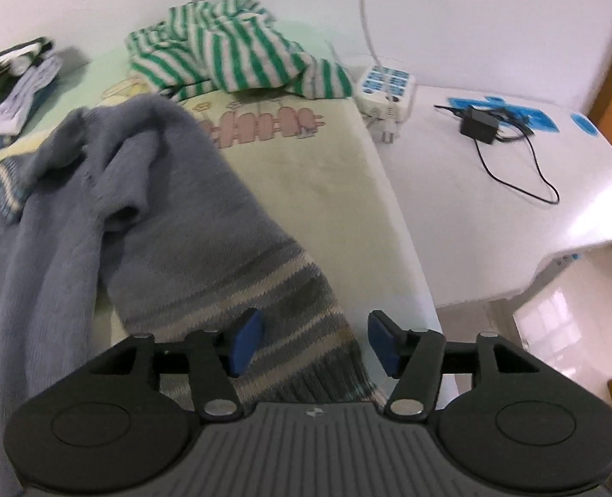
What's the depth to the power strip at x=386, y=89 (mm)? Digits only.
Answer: 497
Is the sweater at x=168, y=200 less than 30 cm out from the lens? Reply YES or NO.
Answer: YES
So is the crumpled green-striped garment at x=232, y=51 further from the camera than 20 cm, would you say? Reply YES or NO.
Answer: YES
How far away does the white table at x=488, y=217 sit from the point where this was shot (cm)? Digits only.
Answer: 38.4
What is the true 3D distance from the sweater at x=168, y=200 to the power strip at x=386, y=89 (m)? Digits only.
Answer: 0.445
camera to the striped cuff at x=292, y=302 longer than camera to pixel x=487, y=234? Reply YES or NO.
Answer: NO
